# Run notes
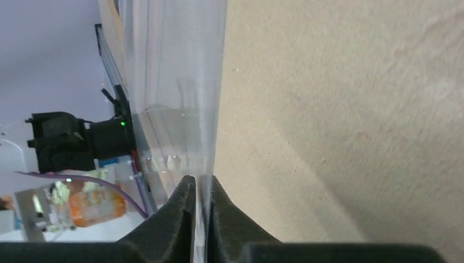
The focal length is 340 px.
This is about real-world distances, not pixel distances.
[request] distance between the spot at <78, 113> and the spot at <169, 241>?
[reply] 832 mm
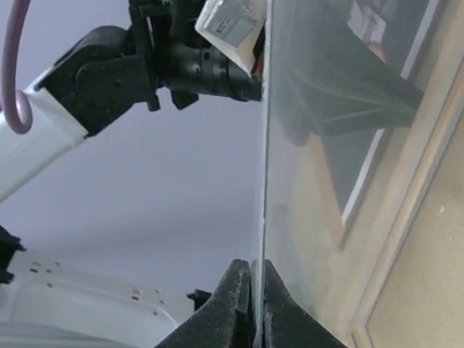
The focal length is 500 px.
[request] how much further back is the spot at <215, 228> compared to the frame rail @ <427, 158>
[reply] 486 mm
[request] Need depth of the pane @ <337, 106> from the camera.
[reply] 364 mm
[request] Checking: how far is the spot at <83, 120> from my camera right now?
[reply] 402 mm
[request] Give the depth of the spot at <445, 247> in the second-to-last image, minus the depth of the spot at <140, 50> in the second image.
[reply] -280 mm
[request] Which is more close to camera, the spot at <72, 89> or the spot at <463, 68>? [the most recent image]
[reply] the spot at <463, 68>
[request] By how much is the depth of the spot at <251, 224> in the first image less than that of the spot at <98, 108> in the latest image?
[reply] 304 mm
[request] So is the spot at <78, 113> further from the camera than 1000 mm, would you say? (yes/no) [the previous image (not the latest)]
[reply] no
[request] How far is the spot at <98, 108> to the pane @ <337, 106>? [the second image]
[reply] 179 mm
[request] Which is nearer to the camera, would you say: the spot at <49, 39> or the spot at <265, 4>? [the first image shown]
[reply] the spot at <265, 4>
